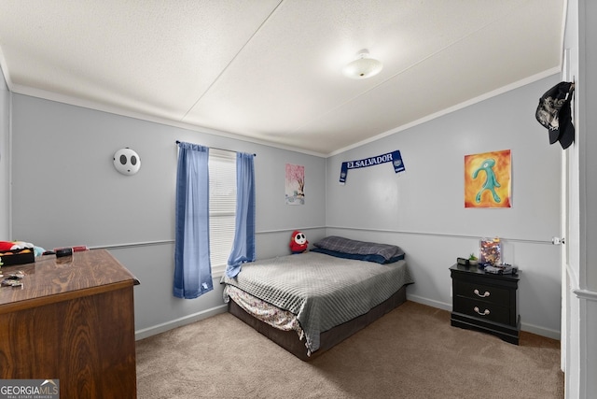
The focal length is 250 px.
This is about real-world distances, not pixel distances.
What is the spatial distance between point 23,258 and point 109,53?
4.44 feet

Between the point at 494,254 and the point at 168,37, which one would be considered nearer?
the point at 168,37

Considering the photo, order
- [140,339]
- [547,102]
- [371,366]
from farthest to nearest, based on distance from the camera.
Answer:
[140,339] > [371,366] > [547,102]

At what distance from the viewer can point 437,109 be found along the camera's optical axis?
307cm

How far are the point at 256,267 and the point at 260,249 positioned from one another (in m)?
0.55

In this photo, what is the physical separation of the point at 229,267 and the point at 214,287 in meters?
0.29

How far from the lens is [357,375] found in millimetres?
1978

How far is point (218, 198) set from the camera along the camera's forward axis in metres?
3.27

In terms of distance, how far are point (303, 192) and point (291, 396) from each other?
2.88 m

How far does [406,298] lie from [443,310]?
0.48 m

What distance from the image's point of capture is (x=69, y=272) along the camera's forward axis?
1.15 m

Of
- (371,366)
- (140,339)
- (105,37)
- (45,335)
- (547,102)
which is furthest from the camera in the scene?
(140,339)

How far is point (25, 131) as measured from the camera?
6.79 feet

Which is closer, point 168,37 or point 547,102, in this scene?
point 547,102

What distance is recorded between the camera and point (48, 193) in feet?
7.07

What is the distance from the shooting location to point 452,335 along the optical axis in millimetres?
2518

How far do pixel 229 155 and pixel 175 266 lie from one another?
151cm

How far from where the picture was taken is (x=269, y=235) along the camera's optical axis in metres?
3.75

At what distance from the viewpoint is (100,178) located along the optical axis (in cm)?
239

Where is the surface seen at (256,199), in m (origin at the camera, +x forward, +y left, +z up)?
(3.62, 0.59, 0.00)

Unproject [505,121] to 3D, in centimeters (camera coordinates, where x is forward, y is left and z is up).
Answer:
(270, -221, 83)

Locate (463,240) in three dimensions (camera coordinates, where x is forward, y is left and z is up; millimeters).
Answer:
(2980, -1941, -484)
